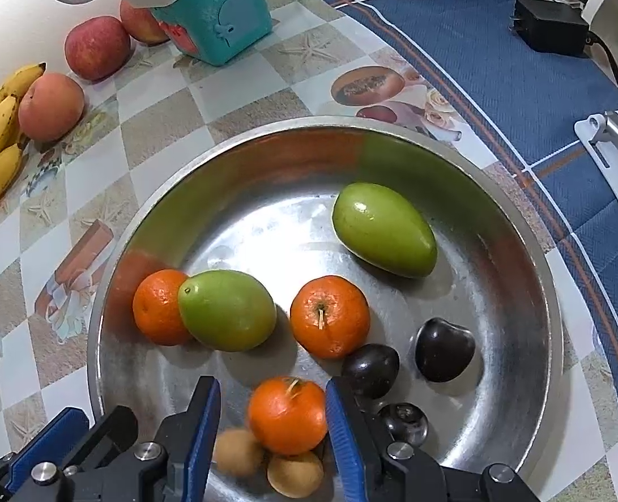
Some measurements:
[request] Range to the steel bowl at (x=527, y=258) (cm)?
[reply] Approximately 13.5 centimeters.
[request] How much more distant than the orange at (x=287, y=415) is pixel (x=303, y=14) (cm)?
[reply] Approximately 13.8 centimeters.
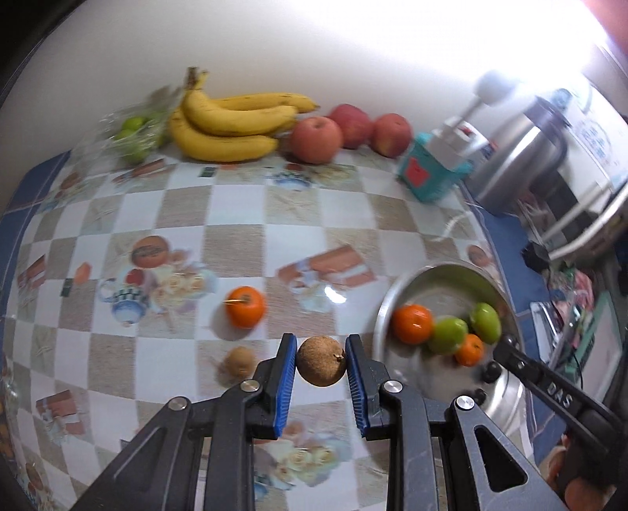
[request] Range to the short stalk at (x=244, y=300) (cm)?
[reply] Approximately 18.6 centimeters.
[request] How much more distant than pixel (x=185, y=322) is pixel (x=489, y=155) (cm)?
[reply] Approximately 12.5 centimeters.
